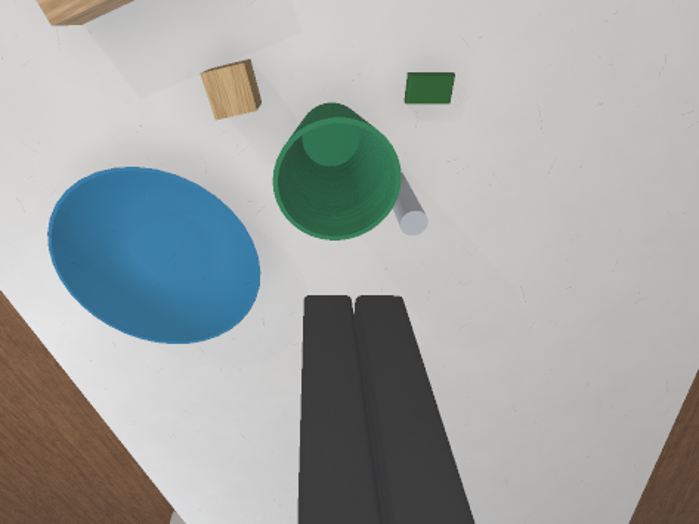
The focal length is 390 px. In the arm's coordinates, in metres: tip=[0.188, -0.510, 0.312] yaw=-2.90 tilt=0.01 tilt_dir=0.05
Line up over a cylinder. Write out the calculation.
Cylinder: at (410, 211)
Going straight down, the gripper lands at: (327, 110)
Error right in the picture ≈ 0.056 m
Error up in the picture ≈ -0.053 m
Picture right, in the arm's axes = (cos(yaw), sin(yaw)) = (cos(-2.90), sin(-2.90)) = (-0.971, -0.239)
Picture up, in the arm's axes = (-sin(yaw), cos(yaw)) = (0.239, -0.971)
Move = error right × picture right + error up × picture up = 0.056 × (-0.971, -0.239) + (-0.053) × (0.239, -0.971) = (-0.067, 0.038) m
Goal = tip + move = (0.188, -0.510) + (-0.067, 0.038) = (0.121, -0.472) m
Length of the move = √((-0.067)² + 0.038²) = 0.077 m
Already lined up (within 0.02 m)? 0.077 ≥ 0.02, so no
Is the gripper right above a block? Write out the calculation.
Block: at (429, 87)
Going straight down, the gripper lands at: (327, 110)
Error right in the picture ≈ 0.075 m
Error up in the picture ≈ 0.015 m
Picture right, in the arm's axes = (cos(yaw), sin(yaw)) = (cos(-2.90), sin(-2.90)) = (-0.971, -0.239)
Picture up, in the arm's axes = (-sin(yaw), cos(yaw)) = (0.239, -0.971)
Move = error right × picture right + error up × picture up = 0.075 × (-0.971, -0.239) + 0.015 × (0.239, -0.971) = (-0.069, -0.032) m
Goal = tip + move = (0.188, -0.510) + (-0.069, -0.032) = (0.119, -0.542) m
Length of the move = √((-0.069)² + (-0.032)²) = 0.076 m
Lined up (within 0.02 m)? 0.076 ≥ 0.02, so no
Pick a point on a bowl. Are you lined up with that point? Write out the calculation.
Bowl: at (154, 256)
Going straight down, the gripper lands at: (327, 110)
Error right in the picture ≈ -0.164 m
Error up in the picture ≈ -0.140 m
Picture right, in the arm's axes = (cos(yaw), sin(yaw)) = (cos(-2.90), sin(-2.90)) = (-0.971, -0.239)
Picture up, in the arm's axes = (-sin(yaw), cos(yaw)) = (0.239, -0.971)
Move = error right × picture right + error up × picture up = -0.164 × (-0.971, -0.239) + (-0.140) × (0.239, -0.971) = (0.126, 0.175) m
Goal = tip + move = (0.188, -0.510) + (0.126, 0.175) = (0.314, -0.335) m
Length of the move = √(0.126² + 0.175²) = 0.216 m
Lined up (within 0.02 m)? 0.216 ≥ 0.02, so no
